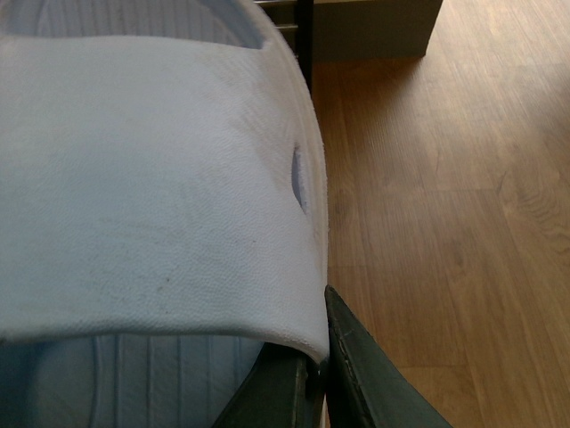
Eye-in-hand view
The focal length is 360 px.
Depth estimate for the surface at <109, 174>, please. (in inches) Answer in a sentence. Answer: The estimated depth of the surface at <109, 174> from the camera is 2.5 in.
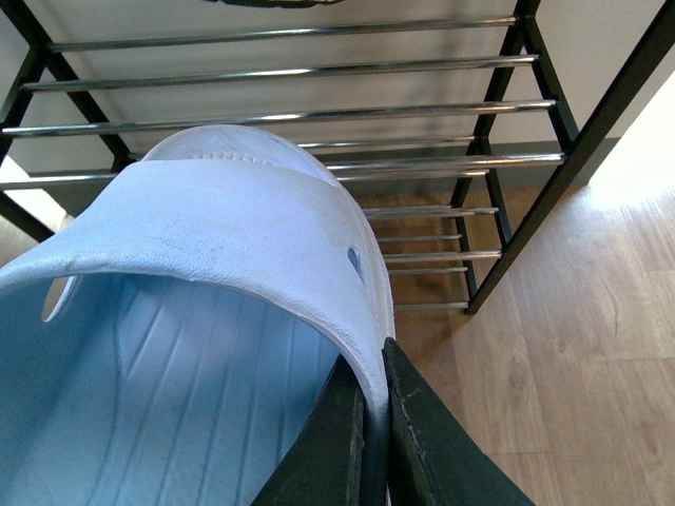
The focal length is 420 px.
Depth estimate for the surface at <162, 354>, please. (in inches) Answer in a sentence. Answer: The estimated depth of the surface at <162, 354> from the camera is 6.0 in.
